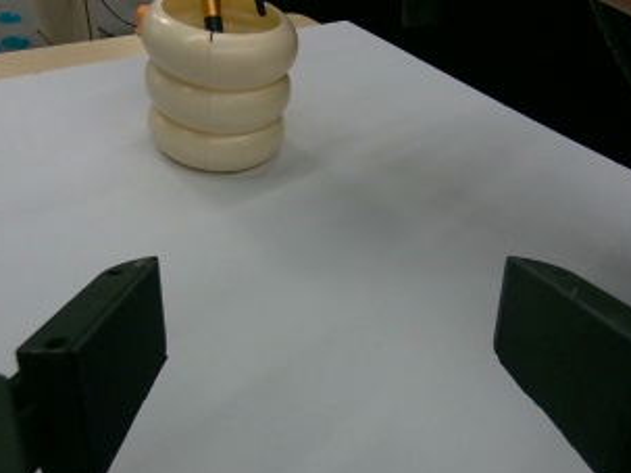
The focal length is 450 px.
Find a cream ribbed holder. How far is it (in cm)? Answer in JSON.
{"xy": [217, 78], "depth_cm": 27.8}
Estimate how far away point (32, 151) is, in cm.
32.3
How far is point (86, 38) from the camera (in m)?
1.626
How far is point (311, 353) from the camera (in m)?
0.241
